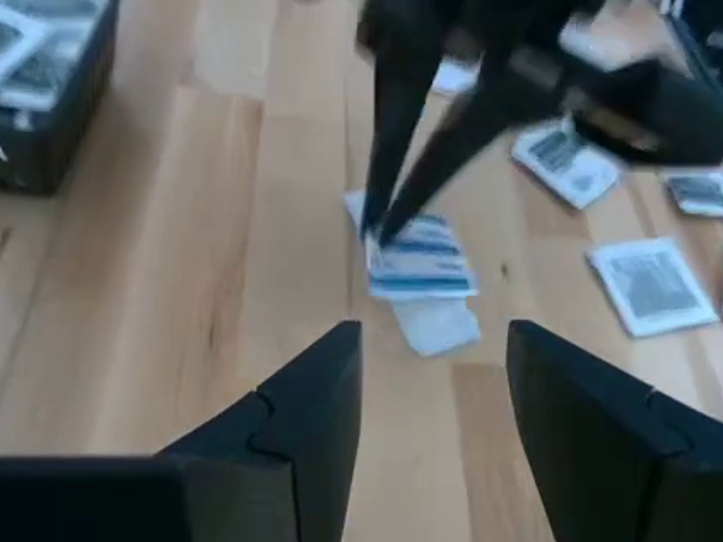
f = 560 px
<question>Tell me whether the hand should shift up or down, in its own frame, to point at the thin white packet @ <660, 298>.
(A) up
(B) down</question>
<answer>B</answer>
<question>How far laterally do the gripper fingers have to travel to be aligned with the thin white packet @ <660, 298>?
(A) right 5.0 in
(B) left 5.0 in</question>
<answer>A</answer>
